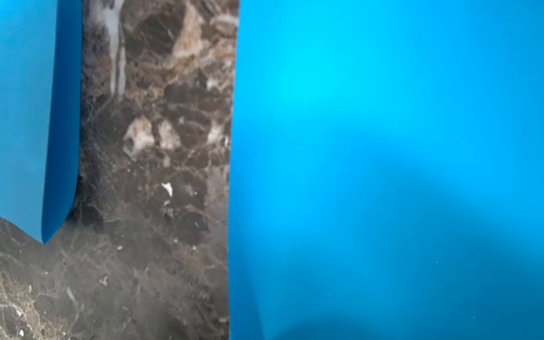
[request] Give the 3D distance separating the point at (364, 120) and the point at (324, 20).
[reply] 0.024 meters
[request] How much distance separates the camera from the point at (485, 90)?
[reply] 0.068 meters
[request] From where the camera sits, does the point at (81, 327) lie nearer than the point at (325, 324)? Reply YES or NO.
[reply] NO
[request] How far from the camera would you say the point at (324, 20) is?
[reply] 0.083 meters
